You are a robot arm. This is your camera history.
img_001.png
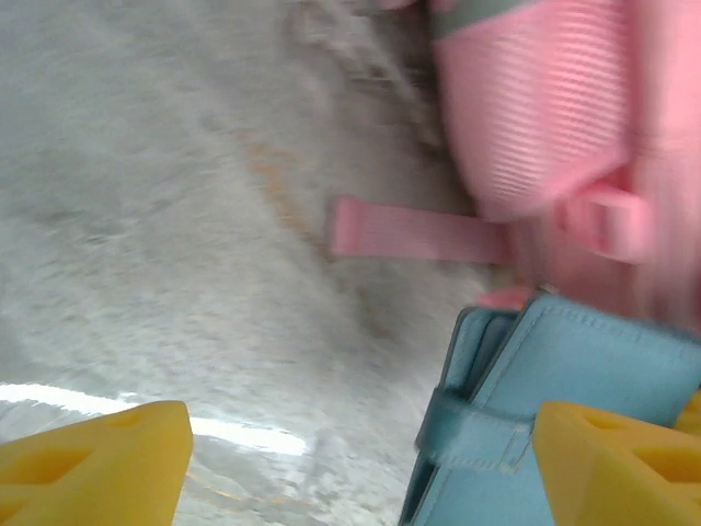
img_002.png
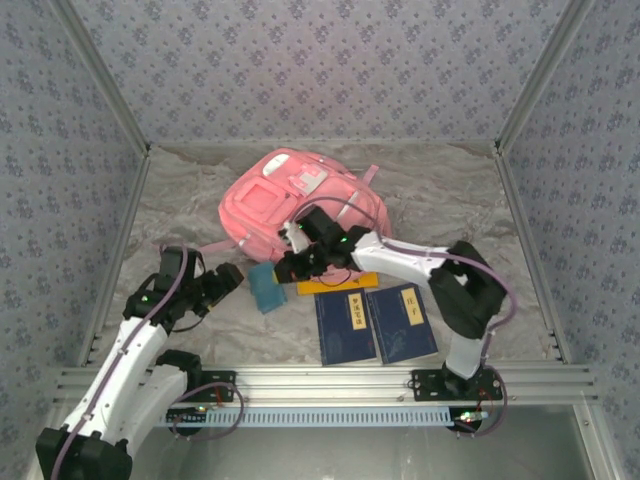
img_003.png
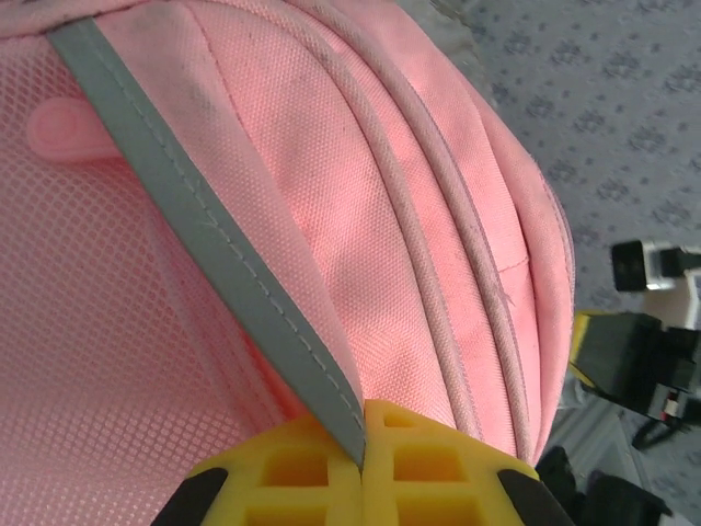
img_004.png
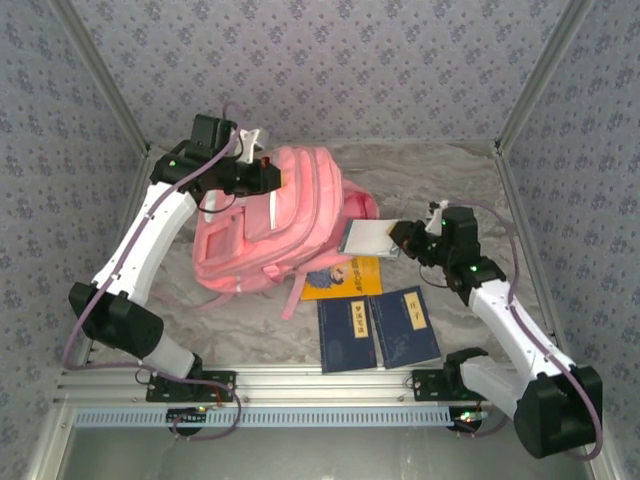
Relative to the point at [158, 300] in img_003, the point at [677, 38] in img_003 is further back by 48.5cm.
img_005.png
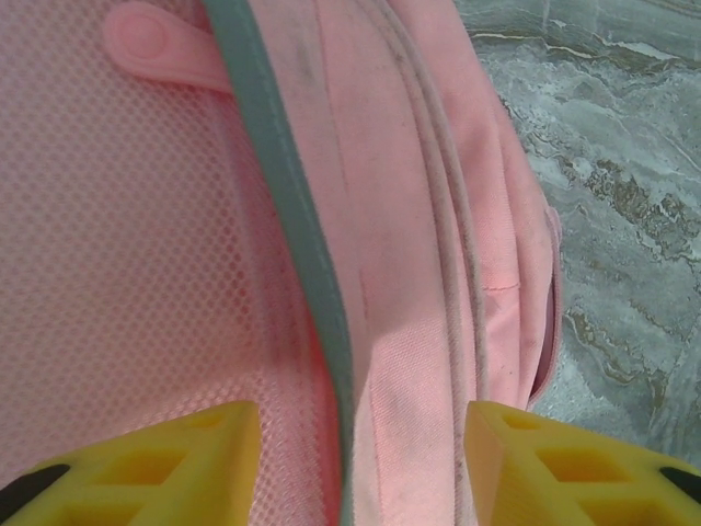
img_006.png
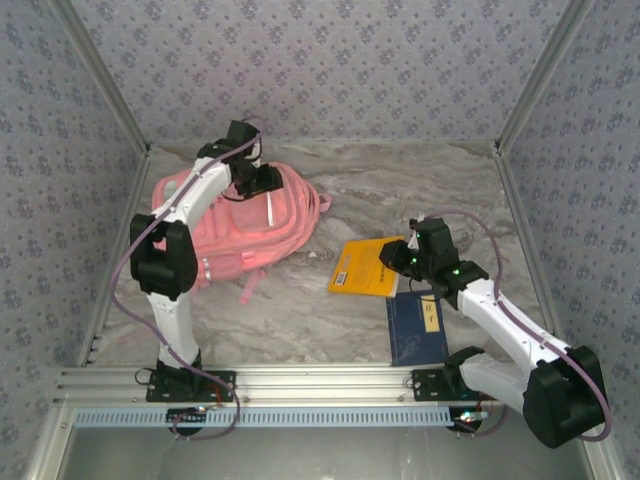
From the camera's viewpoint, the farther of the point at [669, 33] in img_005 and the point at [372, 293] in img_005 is the point at [669, 33] in img_005.
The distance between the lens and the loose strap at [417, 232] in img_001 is 22.8cm.
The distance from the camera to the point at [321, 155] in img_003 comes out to 10.5cm.
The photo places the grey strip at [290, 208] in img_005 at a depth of 8.1cm.
